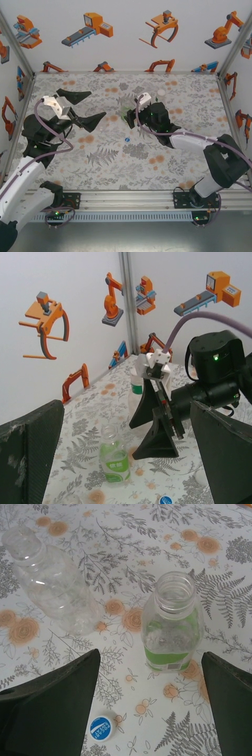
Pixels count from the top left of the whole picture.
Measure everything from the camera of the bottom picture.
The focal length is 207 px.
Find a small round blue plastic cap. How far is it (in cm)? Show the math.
Position in the image: (101, 728)
Endpoints: (91, 722), (111, 734)
Apparent size = sqrt((111 - 91)**2 + (734 - 722)**2) = 23 px
True size ~ 2.7 cm
Depth = focal length * true size / apparent size = 207 * 2.7 / 23 = 24.3 cm
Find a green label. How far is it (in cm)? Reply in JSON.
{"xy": [165, 658], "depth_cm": 20.3}
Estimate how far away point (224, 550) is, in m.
0.366
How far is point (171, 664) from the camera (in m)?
0.223
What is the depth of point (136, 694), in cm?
27.0
